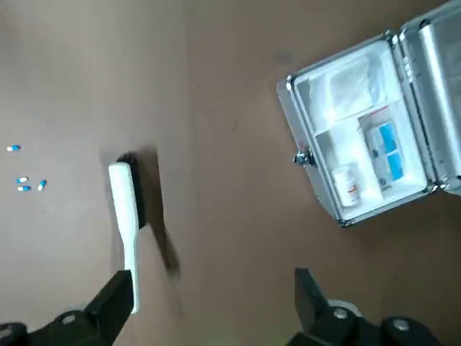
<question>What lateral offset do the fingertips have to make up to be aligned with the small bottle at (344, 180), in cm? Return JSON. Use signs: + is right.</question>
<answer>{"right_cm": 18.3}</answer>
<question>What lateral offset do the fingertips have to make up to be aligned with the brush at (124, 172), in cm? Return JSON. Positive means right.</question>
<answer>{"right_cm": -17.9}</answer>
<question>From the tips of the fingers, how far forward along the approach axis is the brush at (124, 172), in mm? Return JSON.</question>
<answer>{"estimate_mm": 333}</answer>
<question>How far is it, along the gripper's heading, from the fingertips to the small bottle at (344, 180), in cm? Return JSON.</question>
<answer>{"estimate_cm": 28.1}</answer>
